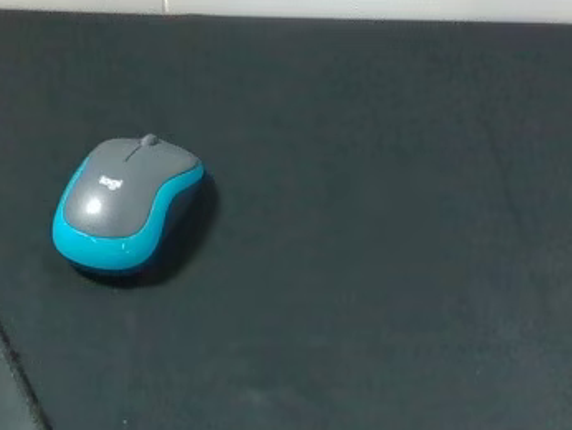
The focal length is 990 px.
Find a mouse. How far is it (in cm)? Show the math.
Location: (134, 186)
Edge pixels: (77, 171), (168, 232)
Size in the image = √((168 − 77)² + (232 − 171)²) = 110 px
True size ≈ 5.6 cm
Distance from the camera = focal length × true size ÷ size in the image = 990 × 5.6 ÷ 110 = 50.4 cm
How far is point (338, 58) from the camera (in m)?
0.628
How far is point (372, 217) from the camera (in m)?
0.532
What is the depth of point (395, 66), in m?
0.620
